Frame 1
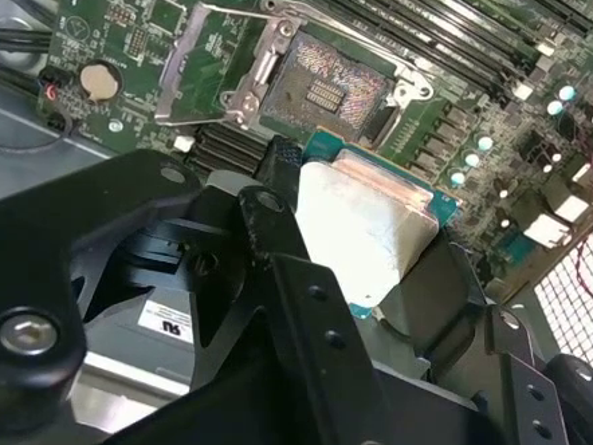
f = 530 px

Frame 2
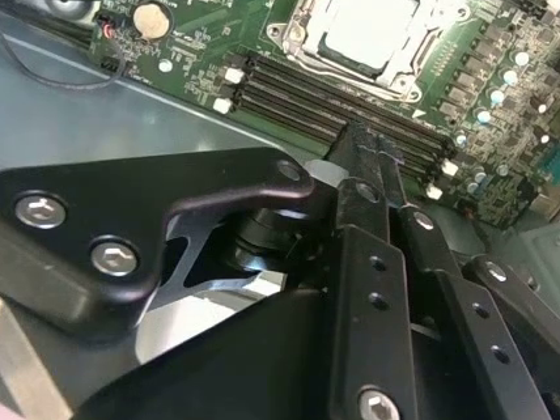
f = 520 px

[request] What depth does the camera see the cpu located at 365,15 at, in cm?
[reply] 28.3 cm
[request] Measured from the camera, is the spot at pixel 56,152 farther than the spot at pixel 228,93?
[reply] no
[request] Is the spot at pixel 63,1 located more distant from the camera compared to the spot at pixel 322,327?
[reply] yes
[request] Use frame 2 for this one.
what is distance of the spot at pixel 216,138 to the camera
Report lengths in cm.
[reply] 31.2 cm
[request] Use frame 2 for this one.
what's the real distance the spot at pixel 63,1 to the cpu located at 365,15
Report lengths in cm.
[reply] 17.9 cm
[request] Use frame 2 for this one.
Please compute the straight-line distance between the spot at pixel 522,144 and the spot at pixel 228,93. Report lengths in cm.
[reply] 19.3 cm
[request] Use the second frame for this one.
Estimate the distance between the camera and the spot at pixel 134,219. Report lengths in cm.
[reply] 7.9 cm
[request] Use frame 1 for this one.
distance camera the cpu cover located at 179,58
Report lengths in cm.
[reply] 28.8 cm
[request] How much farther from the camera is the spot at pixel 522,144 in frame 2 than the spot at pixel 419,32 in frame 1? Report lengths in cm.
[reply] 5.5 cm
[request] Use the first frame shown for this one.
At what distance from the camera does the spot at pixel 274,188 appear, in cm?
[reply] 12.6 cm
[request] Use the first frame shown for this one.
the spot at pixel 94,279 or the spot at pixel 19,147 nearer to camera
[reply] the spot at pixel 94,279
